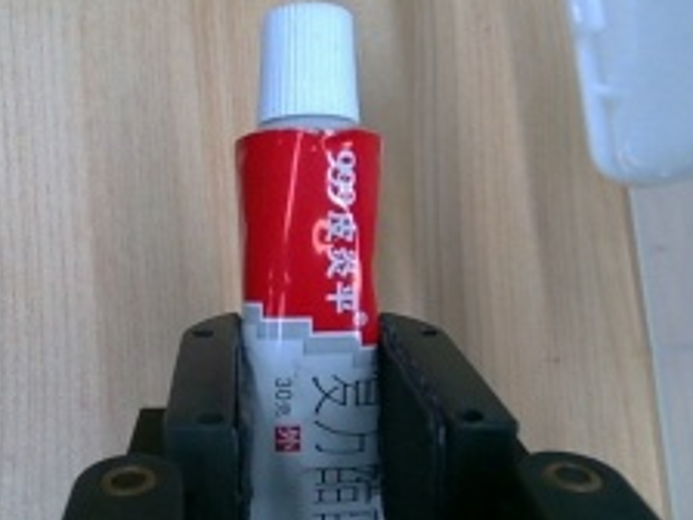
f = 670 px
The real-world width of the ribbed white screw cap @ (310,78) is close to 1.4 centimetres.
